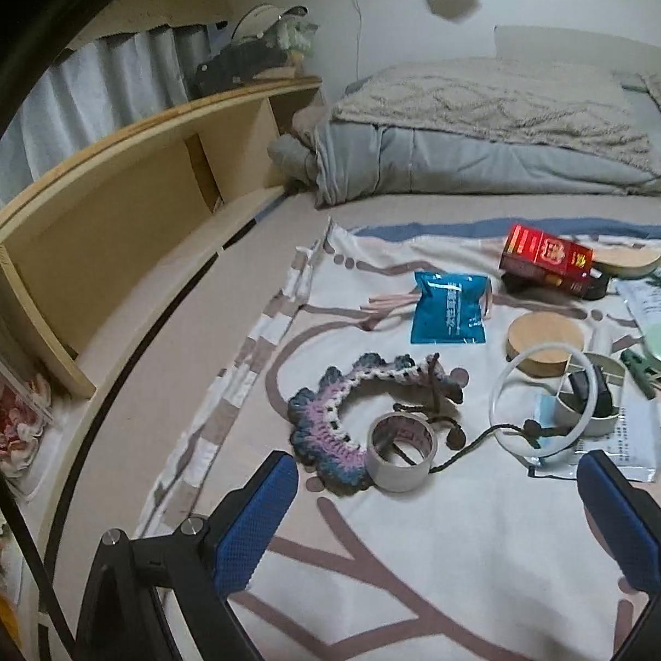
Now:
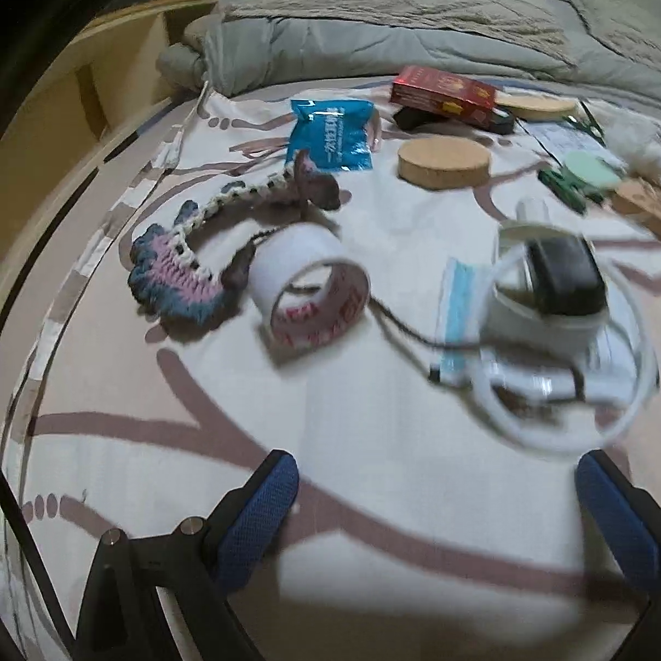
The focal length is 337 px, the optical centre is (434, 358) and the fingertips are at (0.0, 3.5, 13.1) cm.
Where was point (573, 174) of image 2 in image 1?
[650, 352]
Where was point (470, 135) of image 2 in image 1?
[568, 306]
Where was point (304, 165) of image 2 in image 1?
[436, 372]
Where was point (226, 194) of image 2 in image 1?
[368, 375]
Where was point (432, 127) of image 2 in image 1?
[536, 293]
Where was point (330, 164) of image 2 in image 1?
[450, 336]
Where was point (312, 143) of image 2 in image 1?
[434, 316]
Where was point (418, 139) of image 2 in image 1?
[524, 314]
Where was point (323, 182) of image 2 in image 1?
[452, 388]
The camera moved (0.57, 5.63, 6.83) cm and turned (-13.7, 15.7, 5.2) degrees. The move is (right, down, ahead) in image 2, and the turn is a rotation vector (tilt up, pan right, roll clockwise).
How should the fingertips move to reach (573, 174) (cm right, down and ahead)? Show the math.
In image 1: (650, 352)
Lens distortion: too large to triangulate
Depth by eye ≈ 21.1 cm
Right of the camera ≈ 10.5 cm
Down from the camera ≈ -13.9 cm
From the fingertips = (right, down, depth) − fingertips = (10.5, -13.9, 21.1) − (0.0, 3.5, 13.1) = (10.5, -17.4, 8.0) cm
Between the fingers? no
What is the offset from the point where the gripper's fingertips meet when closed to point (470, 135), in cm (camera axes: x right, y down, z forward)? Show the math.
In image 1: (568, 306)
Lens distortion: too large to triangulate
Depth by eye ≈ 24.1 cm
Right of the camera ≈ 3.1 cm
Down from the camera ≈ -19.0 cm
From the fingertips = (right, down, depth) − fingertips = (3.1, -19.0, 24.1) − (0.0, 3.5, 13.1) = (3.1, -22.5, 11.0) cm
Between the fingers? no
